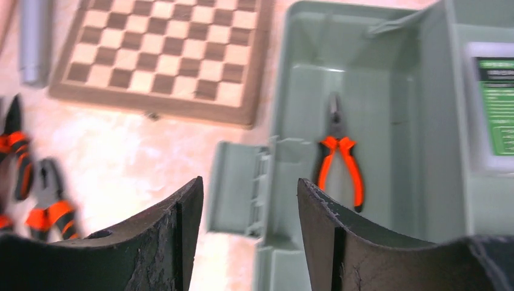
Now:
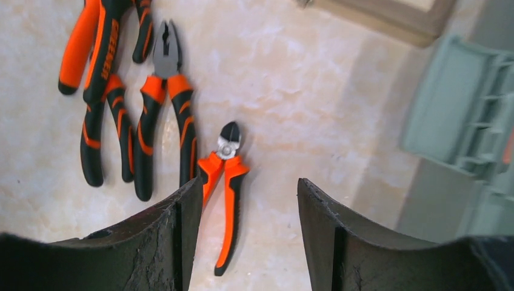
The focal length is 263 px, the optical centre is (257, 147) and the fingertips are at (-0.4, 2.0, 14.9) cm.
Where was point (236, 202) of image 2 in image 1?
out of view
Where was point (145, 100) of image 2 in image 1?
[32, 231]
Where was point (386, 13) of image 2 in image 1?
[210, 116]
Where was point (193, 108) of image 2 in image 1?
[77, 224]
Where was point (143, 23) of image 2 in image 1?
[20, 167]
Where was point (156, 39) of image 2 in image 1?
[35, 176]
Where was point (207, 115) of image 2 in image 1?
[90, 227]
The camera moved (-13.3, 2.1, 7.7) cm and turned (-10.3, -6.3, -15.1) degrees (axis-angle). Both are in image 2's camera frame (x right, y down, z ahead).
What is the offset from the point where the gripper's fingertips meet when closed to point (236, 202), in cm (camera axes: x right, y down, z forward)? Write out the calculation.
In image 1: out of view, so can't triangulate
Depth by eye ≈ 26.6 cm
Right of the camera = (x − centre x) × depth ÷ focal length = (236 − 257) × 26.6 ÷ 263 = -2.1 cm
Down from the camera = (y − centre y) × depth ÷ focal length = (202 − 147) × 26.6 ÷ 263 = 5.6 cm
From the fingertips = (right, down, depth) − fingertips = (-2.1, 5.6, 26.6) − (-0.4, 2.0, 14.9) = (-1.7, 3.6, 11.7) cm
Between the fingers? no
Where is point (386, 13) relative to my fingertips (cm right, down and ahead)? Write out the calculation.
In image 1: (210, 116)
Lens distortion: small
Without the rotation = (210, 116) rotated by (10.3, 6.3, 15.1) degrees = (254, 60)
Disparity in x = 254 − 386 = -132 px
Pixels from centre = 254 − 257 = -3 px
Depth = (focal length × move right − pixels from centre × move ahead) ÷ disparity = (263 × (-13.3) − (-3) × 7.7) ÷ (-132) = (-3497.9 − (-23.1)) ÷ (-132) = -3474.8 ÷ (-132) = 26.3 cm
Right of the camera ≈ 13.1 cm
Down from the camera ≈ -13.5 cm
From the fingertips = (right, down, depth) − fingertips = (13.1, -13.5, 26.3) − (-0.4, 2.0, 14.9) = (13.5, -15.5, 11.4) cm
Between the fingers? no
